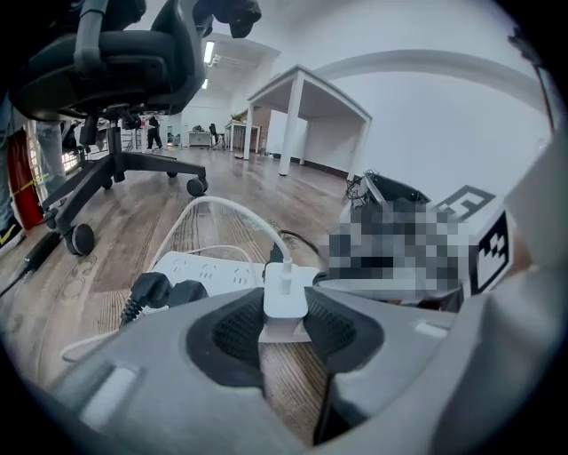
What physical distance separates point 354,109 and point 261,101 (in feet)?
3.095

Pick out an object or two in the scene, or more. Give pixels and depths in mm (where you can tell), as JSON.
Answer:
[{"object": "office chair", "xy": [133, 71]}, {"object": "white cable", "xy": [241, 209]}, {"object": "white charger", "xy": [286, 303], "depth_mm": 92}, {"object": "white table", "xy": [305, 106], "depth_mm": 1154}]

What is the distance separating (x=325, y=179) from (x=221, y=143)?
3754 millimetres

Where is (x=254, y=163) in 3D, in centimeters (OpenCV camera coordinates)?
(-29.7, -61.1, 126.2)

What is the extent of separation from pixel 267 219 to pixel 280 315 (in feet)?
0.873

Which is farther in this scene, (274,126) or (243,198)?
(274,126)

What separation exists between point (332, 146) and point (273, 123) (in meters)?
1.510

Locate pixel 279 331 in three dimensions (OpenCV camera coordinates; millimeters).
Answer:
(-4, 95, 100)

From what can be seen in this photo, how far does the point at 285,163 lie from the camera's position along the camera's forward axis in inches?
34.49

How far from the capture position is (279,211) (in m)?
0.395

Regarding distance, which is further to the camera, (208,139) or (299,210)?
(208,139)

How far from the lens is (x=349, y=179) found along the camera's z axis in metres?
1.405

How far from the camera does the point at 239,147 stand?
412.8 cm

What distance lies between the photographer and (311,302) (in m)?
0.087

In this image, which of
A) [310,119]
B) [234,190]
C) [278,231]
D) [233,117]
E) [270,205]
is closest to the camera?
[278,231]

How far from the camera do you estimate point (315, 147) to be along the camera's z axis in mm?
1758

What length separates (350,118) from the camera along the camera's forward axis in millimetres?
1202

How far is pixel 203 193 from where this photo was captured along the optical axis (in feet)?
1.394
